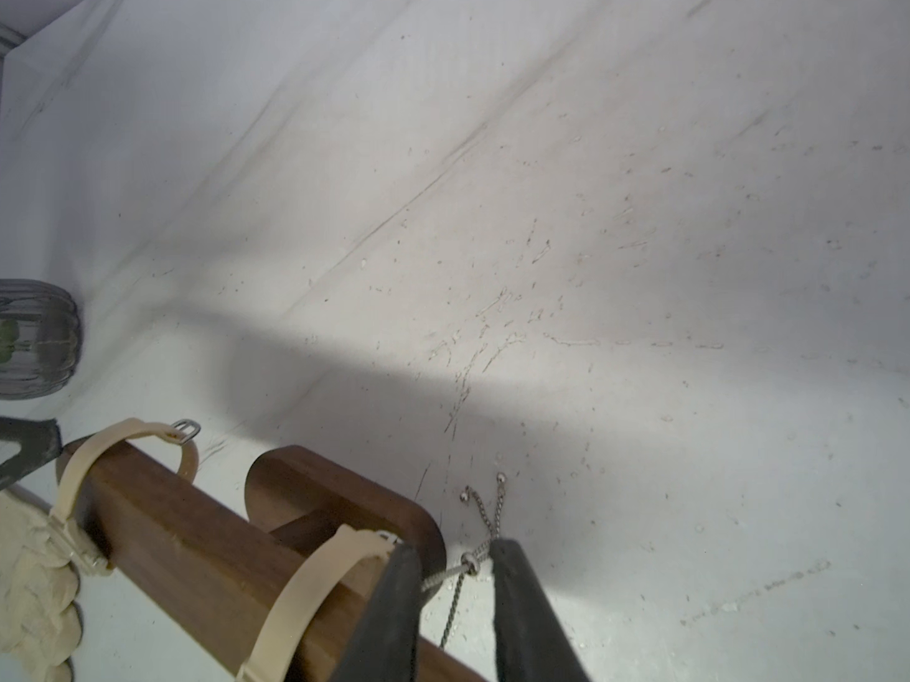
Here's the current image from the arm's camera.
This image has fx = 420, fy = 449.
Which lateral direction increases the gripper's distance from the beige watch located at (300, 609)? Right
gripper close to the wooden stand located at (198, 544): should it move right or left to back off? Right
